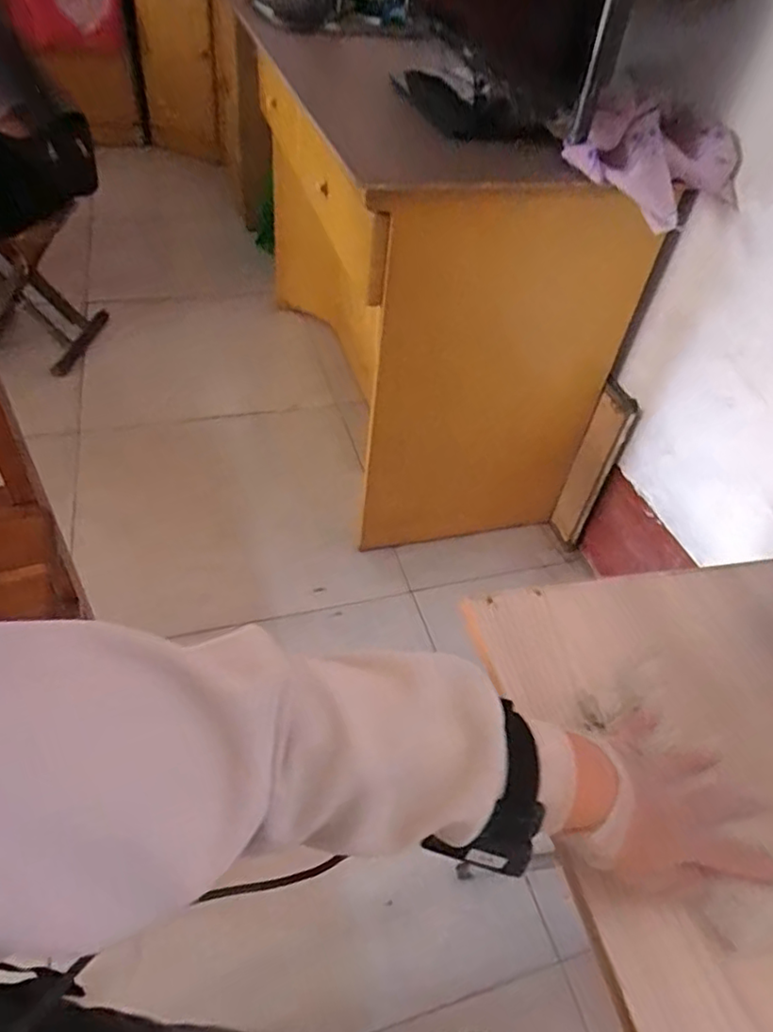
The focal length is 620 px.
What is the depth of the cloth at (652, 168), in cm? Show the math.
Edge pixels: (601, 98), (736, 206)
Physical span ≈ 21.6 cm
Span in the image = √((736 - 601)² + (206 - 98)²) = 173 px
Distance from the camera = focal length · physical span / span in the image = 620 · 21.6 / 173 = 77.4 cm
